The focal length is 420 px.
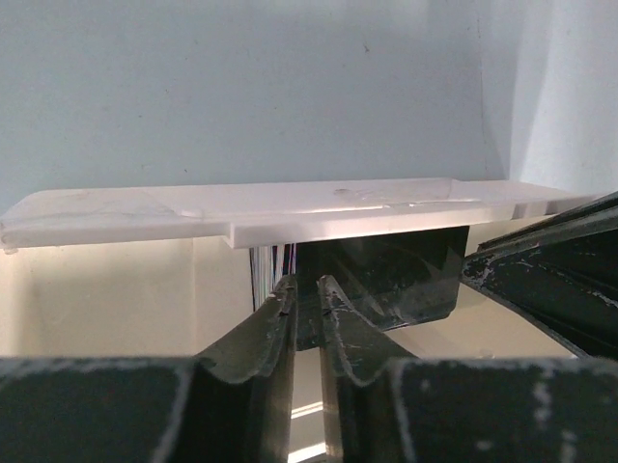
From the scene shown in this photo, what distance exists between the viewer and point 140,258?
16.5cm

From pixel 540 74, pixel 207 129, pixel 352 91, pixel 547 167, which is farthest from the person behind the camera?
pixel 547 167

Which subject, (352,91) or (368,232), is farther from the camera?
(352,91)

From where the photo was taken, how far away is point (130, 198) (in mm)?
138

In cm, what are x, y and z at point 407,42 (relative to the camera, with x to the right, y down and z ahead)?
(4.4, -8.5, 18.6)

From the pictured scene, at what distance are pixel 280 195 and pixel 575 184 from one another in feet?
0.74

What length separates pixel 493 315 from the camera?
253 millimetres

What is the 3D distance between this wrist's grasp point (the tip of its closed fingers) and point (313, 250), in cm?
1.6

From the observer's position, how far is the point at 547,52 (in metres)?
0.23

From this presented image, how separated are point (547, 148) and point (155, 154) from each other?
0.23 m

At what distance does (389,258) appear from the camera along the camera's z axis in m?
0.18

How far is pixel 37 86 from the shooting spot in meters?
0.13

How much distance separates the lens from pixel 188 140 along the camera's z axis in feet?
0.52

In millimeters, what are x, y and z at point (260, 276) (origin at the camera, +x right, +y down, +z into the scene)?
(-22, 20, 185)

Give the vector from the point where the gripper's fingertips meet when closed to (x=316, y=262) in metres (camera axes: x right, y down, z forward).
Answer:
(0.004, -0.007, 0.012)

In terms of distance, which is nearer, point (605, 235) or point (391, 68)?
point (605, 235)

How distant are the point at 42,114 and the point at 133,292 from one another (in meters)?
0.07

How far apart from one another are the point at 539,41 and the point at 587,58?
0.149ft

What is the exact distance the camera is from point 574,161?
26.9cm

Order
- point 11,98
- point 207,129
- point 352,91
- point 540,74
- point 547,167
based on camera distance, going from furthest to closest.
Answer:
point 547,167
point 540,74
point 352,91
point 207,129
point 11,98

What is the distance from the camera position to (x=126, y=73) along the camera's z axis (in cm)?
14.2

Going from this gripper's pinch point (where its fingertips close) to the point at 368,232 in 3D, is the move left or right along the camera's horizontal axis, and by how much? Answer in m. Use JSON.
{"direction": "right", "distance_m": 0.019}

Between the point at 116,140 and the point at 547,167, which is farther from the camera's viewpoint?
the point at 547,167

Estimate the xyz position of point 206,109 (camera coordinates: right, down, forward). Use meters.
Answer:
(-0.039, -0.046, 0.158)

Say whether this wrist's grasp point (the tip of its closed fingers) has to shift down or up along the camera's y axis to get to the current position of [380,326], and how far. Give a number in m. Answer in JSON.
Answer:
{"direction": "down", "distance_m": 0.024}

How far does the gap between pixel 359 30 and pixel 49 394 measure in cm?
17.7

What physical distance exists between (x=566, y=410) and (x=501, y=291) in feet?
0.51
